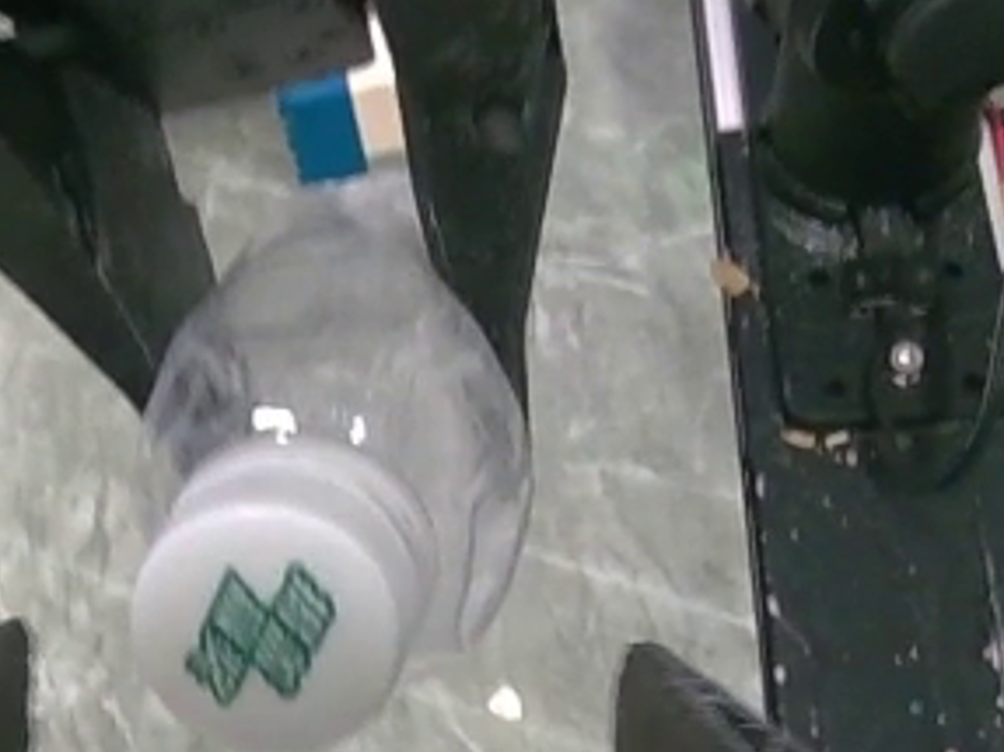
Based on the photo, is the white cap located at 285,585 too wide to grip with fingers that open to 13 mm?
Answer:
Yes
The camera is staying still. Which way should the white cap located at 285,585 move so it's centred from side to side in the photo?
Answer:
Right
